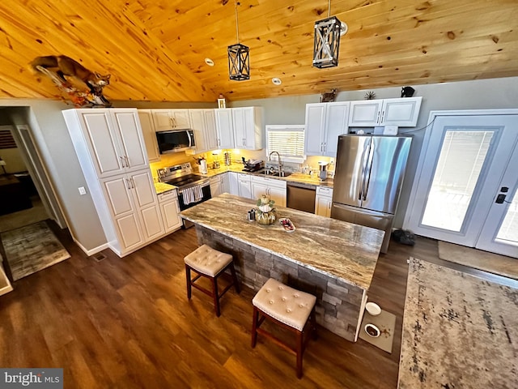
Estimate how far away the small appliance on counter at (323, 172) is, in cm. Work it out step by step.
Edges: (323, 161), (322, 180)
True size ~ 36.9 cm
Size in pixels = sqrt((323 - 322)**2 + (180 - 161)**2) = 19 px
Focal length ~ 200 px
Distance = focal length * true size / size in pixels = 200 * 36.9 / 19 = 388.4 cm
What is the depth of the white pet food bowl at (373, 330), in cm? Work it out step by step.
Edges: (364, 330), (380, 330)
True size ~ 16.8 cm
Size in pixels = 380 - 364 = 16 px
Distance = focal length * true size / size in pixels = 200 * 16.8 / 16 = 210.0 cm
